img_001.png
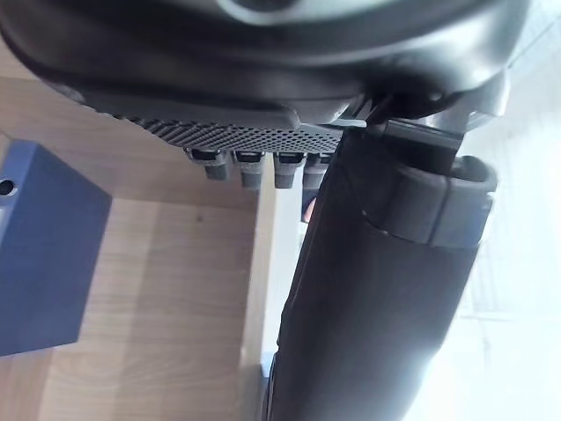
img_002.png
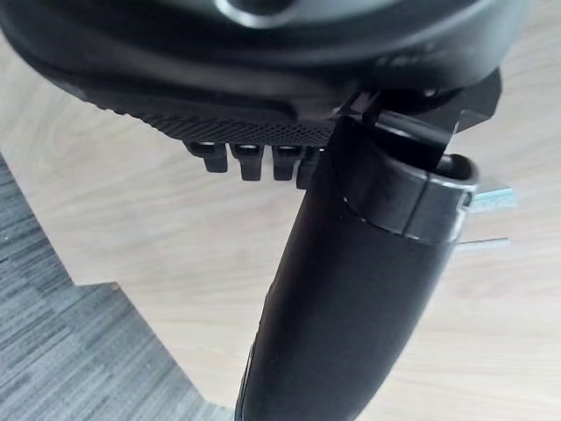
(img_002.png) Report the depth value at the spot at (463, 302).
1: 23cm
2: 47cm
1
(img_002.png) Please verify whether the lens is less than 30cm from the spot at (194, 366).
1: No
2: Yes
1
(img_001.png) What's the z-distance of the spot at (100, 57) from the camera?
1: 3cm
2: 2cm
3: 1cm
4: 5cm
4
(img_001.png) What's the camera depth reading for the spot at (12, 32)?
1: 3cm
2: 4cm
2
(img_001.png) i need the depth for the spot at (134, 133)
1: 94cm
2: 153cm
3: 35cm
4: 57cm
3
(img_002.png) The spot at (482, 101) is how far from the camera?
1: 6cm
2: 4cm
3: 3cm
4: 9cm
1
